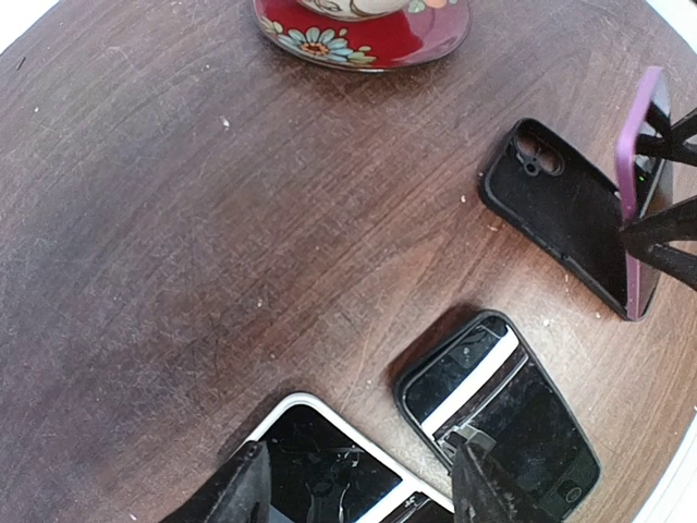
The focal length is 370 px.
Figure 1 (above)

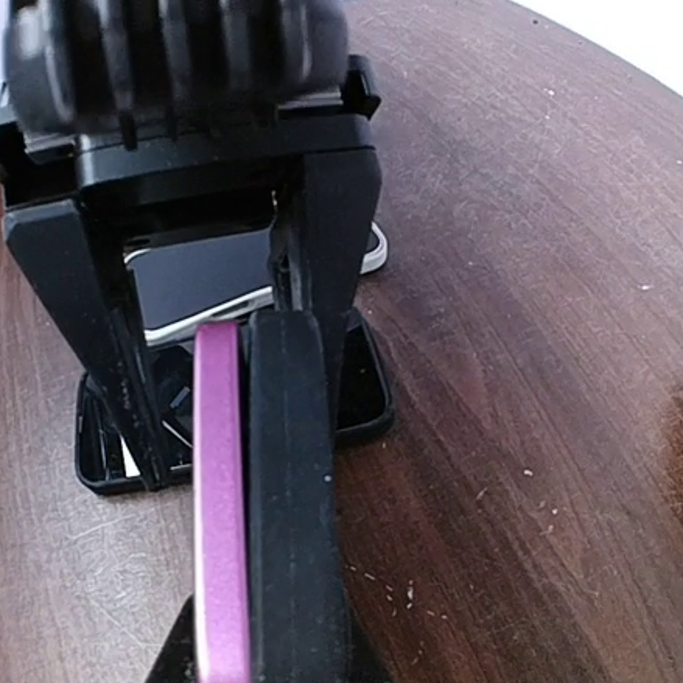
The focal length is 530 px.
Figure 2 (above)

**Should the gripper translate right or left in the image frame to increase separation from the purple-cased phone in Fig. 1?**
left

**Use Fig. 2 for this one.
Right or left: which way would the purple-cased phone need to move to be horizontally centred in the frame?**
right

